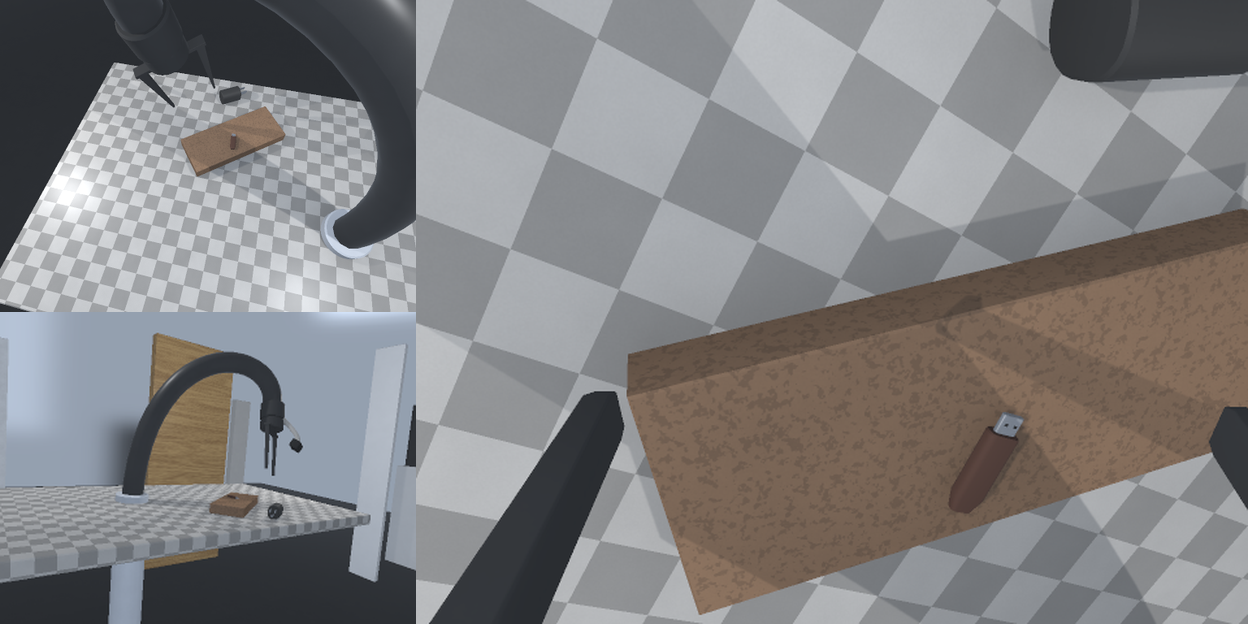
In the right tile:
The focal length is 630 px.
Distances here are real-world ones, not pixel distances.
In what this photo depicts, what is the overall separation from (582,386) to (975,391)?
0.120 meters

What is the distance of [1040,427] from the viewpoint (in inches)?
8.40

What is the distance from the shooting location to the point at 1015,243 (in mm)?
210

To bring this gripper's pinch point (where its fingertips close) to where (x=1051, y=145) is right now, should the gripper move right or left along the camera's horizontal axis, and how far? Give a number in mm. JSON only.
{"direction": "right", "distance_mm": 56}

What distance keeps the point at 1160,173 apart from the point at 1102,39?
0.071m

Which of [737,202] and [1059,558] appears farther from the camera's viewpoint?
[1059,558]

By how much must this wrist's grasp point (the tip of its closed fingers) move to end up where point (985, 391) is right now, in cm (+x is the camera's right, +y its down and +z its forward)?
(3.6, 1.0, 10.8)

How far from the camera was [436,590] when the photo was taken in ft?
0.678

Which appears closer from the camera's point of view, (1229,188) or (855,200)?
(855,200)

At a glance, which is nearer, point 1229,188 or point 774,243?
point 774,243

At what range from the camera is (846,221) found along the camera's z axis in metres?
0.190

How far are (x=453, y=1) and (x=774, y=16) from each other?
7.3cm

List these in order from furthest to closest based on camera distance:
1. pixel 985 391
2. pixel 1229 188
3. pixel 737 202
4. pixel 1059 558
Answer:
pixel 1059 558 > pixel 1229 188 > pixel 985 391 > pixel 737 202

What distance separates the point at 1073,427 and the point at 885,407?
7.2 centimetres

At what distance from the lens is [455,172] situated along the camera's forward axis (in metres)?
0.157

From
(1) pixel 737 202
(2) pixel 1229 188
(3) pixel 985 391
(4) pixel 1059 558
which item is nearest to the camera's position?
(1) pixel 737 202

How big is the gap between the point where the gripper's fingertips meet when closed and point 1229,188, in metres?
0.193

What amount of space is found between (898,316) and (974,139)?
0.190 ft

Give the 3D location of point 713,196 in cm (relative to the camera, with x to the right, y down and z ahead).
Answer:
(-3.3, -3.2, 17.6)

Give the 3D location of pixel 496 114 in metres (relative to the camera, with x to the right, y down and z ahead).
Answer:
(-0.081, -0.048, 0.154)

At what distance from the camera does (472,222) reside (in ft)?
0.534

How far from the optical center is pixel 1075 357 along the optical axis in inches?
8.04

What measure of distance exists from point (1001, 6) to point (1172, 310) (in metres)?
0.111

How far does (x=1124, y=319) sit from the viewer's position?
203 millimetres

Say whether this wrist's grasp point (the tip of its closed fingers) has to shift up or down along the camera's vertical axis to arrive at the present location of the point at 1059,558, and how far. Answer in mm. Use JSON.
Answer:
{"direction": "down", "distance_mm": 97}

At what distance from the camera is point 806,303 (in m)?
0.198

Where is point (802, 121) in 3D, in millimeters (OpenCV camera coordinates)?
(-8, -52, 174)
